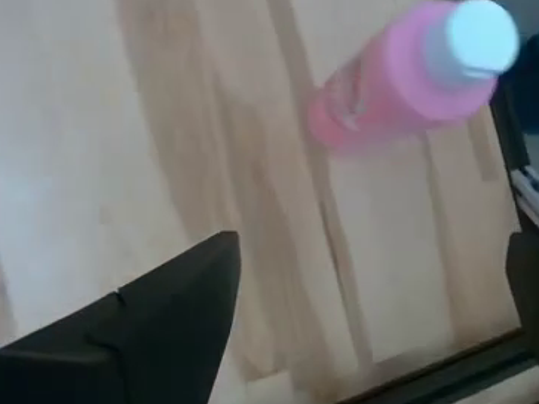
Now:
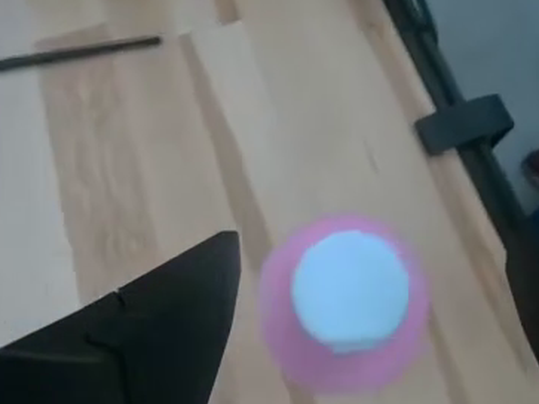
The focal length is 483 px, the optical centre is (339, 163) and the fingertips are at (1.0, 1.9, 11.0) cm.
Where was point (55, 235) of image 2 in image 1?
[103, 4]
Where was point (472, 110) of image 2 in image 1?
out of view
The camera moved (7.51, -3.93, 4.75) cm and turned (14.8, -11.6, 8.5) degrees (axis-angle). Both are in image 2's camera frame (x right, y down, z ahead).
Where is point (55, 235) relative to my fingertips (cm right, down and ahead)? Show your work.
Same point in image 1: (103, 4)
Lens distortion: small
Without the rotation = (103, 4) rotated by (-14.8, 11.6, -8.5) degrees = (212, 166)
Parallax in x = 212 - 55 = 157 px
Pixels from centre = 212 - 339 = -127 px
Depth = (focal length * move right - pixels from centre * move ahead) / parallax = (483 * 7.51 - (-127) * 4.75) / 157 = (3627.33 - (-603.25)) / 157 = 4230.58 / 157 = 26.9 cm
Right of the camera ≈ -16.0 cm
Down from the camera ≈ 4.0 cm
Offset = (right, down, depth) - fingertips = (-16.0, 4.0, 26.9) - (1.0, 1.9, 11.0) = (-17.0, 2.1, 15.9) cm
Is that point where the fingertips would close? no
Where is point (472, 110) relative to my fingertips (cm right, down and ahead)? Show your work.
Same point in image 1: out of view, so can't triangulate
Depth by eye ≈ 30.5 cm
Right of the camera = (x - centre x) * depth / focal length = (472 - 339) * 30.5 / 483 = 8.4 cm
Down from the camera = (y - centre y) * depth / focal length = (110 - 163) * 30.5 / 483 = -3.3 cm
Offset = (right, down, depth) - fingertips = (8.4, -3.3, 30.5) - (1.0, 1.9, 11.0) = (7.4, -5.2, 19.5) cm
Is that point where the fingertips would close? no
